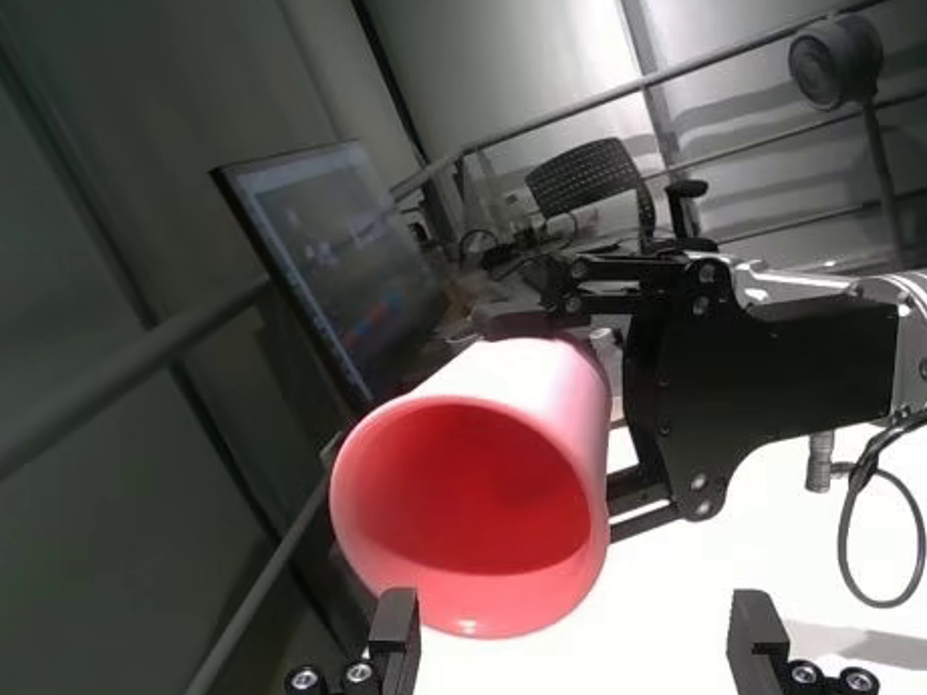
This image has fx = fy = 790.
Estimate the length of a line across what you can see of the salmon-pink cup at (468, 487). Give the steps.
Actual size ~ 6.6 cm
Opposite edges: (331, 485), (603, 489)
Size in the image = sqrt((603 - 331)**2 + (489 - 485)**2) = 272 px
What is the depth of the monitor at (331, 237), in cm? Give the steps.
Actual size ~ 36.1 cm
Opposite edges: (284, 156), (408, 368)
Size in the image = sqrt((408 - 284)**2 + (368 - 156)**2) = 246 px
Distance = focal length * actual size / size in the image = 790 * 36.1 / 246 = 115.9 cm
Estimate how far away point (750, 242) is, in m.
3.29
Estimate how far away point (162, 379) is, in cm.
129.7
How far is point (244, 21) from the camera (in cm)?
204.8
